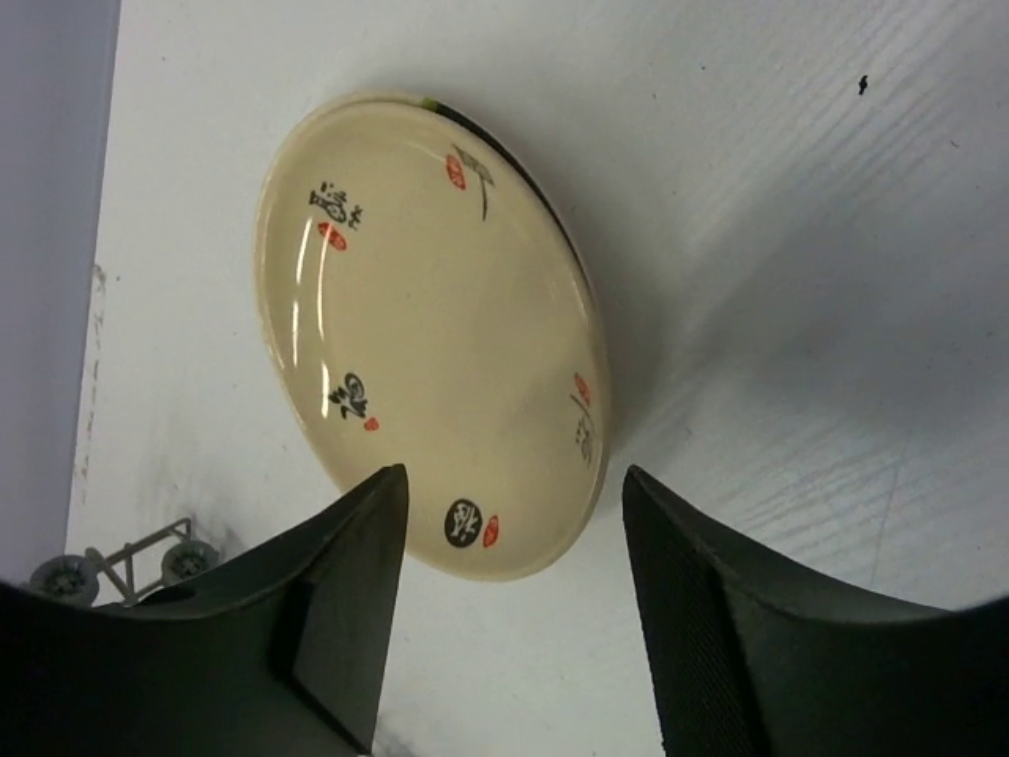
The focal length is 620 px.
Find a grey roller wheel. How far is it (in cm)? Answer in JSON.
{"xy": [65, 579], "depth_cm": 32.3}
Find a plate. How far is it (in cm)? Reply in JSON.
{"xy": [432, 330], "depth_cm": 20.9}
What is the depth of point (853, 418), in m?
0.142
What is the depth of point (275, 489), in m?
0.317
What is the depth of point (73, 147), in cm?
32.5
